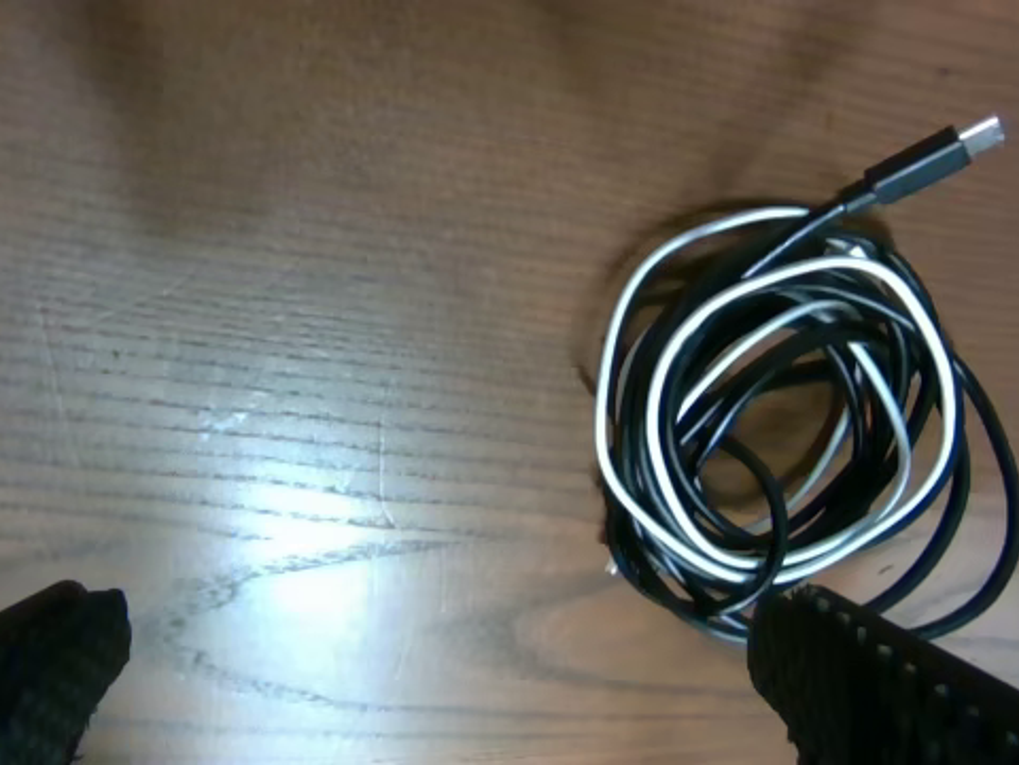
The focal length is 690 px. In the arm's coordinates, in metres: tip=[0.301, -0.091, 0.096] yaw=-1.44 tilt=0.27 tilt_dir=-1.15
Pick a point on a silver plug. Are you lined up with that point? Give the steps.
Silver plug: pixel (971, 141)
Spot straight below the gripper: (336, 364)
Error right in the image ≈ 0.134 m
Error up in the image ≈ 0.062 m
Image right, in the arm's axes = (cos(yaw), sin(yaw)) = (cos(-1.44), sin(-1.44)) = (0.130, -0.991)
Image up, in the arm's axes = (-sin(yaw), cos(yaw)) = (0.991, 0.130)
Move = error right · image right + error up · image up = 0.134 · (0.130, -0.991) + 0.062 · (0.991, 0.130) = (0.079, -0.125) m
New position = tip + move = (0.301, -0.091) + (0.079, -0.125) = (0.380, -0.216) m
Length of the move = √(0.079² + (-0.125)²) = 0.148 m
Lined up (within 0.02 m)? 0.148 ≥ 0.02, so no
